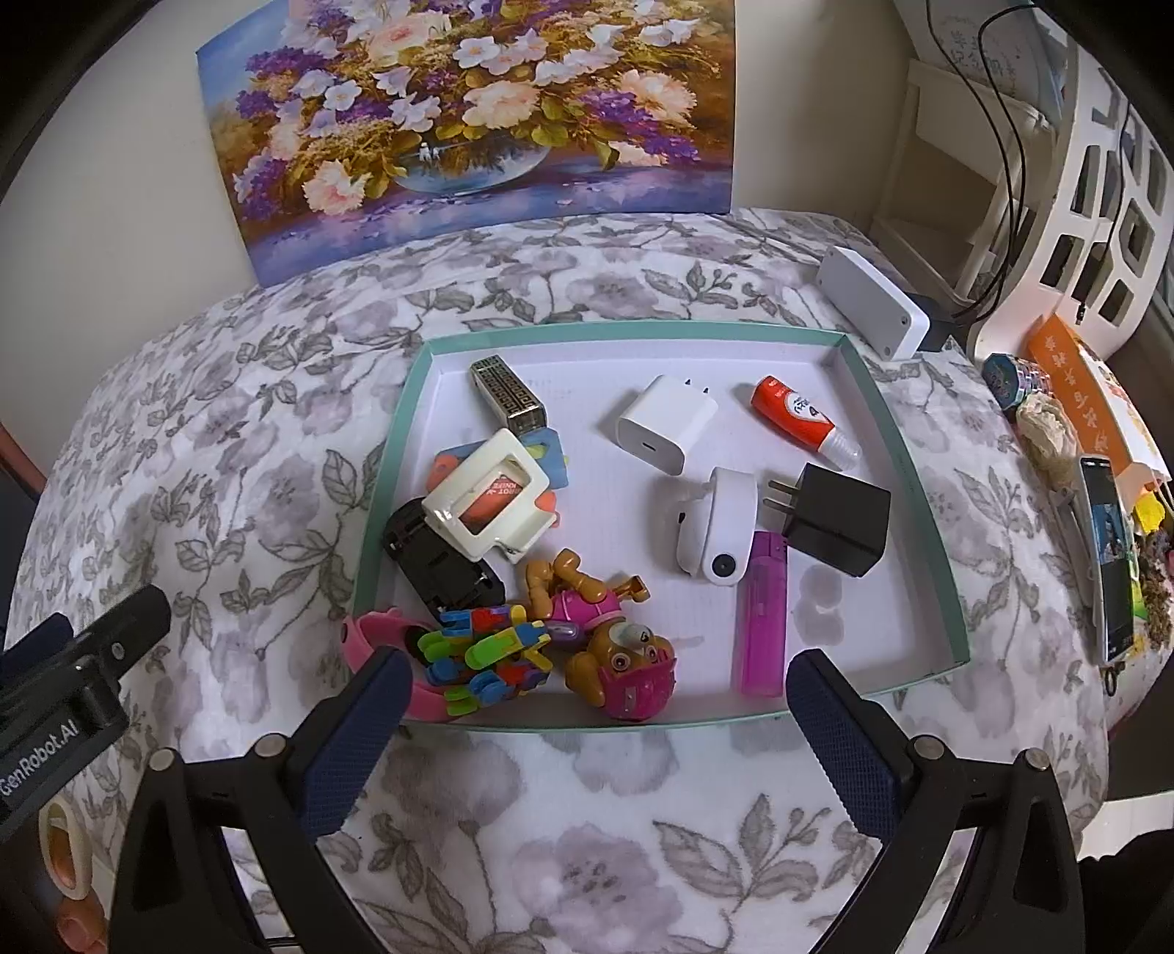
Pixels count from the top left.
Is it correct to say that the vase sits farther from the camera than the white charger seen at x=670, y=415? yes
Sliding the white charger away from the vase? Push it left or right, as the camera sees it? right
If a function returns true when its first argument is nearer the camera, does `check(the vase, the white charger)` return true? no
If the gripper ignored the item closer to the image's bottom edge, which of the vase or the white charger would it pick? the vase
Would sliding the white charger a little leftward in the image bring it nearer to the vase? yes
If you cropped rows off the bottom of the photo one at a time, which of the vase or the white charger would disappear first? the white charger
